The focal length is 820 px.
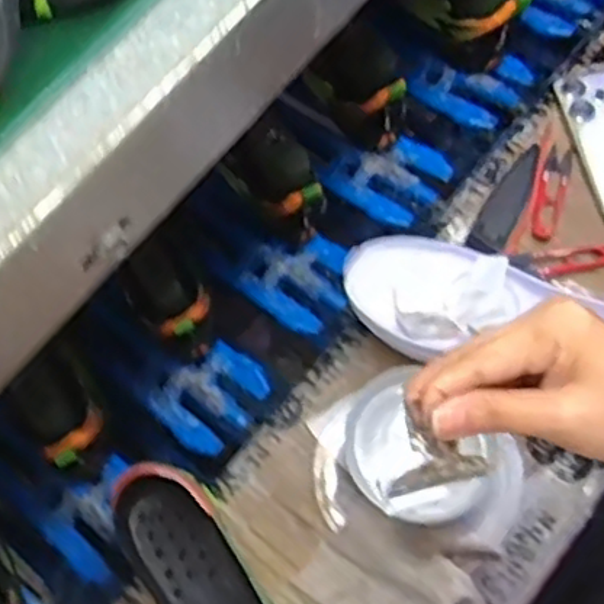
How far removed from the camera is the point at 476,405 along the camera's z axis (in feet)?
1.21

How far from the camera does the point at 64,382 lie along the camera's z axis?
2.192 ft

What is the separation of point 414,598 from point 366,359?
0.19 metres

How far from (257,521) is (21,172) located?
1.273 feet

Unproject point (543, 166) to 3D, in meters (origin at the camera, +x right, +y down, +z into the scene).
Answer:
(0.216, -0.122, 0.756)

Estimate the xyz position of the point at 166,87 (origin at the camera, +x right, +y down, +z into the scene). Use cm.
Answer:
(-6.1, -9.5, 36.2)

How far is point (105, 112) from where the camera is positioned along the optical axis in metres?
0.36

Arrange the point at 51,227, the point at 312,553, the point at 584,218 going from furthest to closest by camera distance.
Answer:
the point at 584,218, the point at 312,553, the point at 51,227

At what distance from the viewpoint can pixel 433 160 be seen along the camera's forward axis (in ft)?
2.66

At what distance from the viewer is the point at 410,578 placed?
2.014 ft

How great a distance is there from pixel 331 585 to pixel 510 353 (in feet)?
1.07

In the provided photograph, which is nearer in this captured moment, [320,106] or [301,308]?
[301,308]

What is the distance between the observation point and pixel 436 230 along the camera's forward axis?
74.5cm

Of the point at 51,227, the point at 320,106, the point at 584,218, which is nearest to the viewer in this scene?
the point at 51,227

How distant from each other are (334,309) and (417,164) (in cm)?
17.6

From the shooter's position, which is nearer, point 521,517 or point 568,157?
point 521,517

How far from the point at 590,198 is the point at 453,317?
7.42 inches

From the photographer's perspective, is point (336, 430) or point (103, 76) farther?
point (336, 430)

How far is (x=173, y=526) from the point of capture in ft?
2.06

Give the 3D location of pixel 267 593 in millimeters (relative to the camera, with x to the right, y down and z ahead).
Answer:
(-26, 220, 623)

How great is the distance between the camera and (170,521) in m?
0.63

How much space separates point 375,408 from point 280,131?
0.25 metres

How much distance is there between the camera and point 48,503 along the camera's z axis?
0.70m
